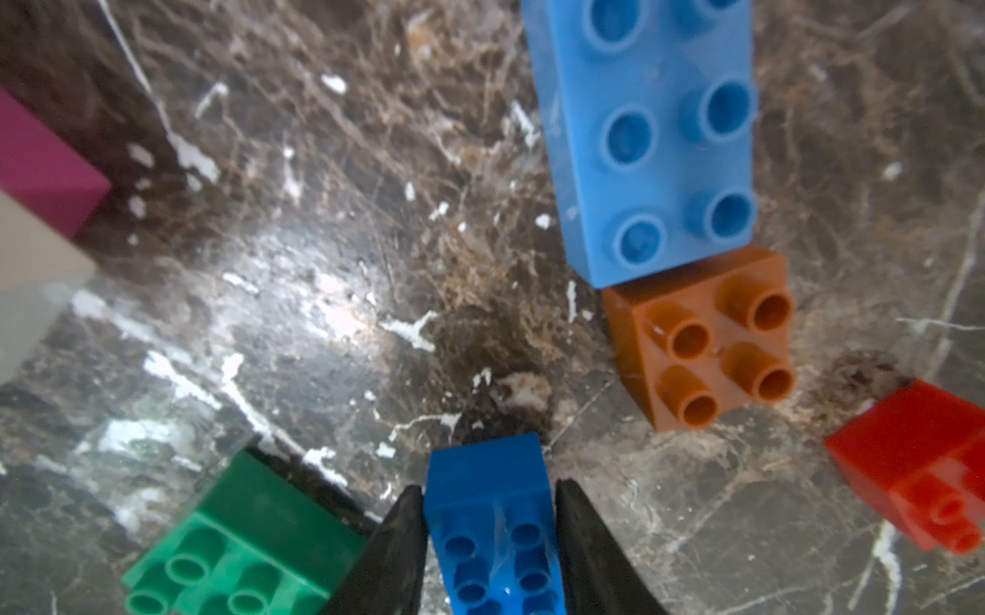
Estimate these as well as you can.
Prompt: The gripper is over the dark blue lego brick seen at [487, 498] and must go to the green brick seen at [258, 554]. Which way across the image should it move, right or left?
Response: left

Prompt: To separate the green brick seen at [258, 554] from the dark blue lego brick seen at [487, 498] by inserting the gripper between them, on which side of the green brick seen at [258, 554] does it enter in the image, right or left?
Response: right

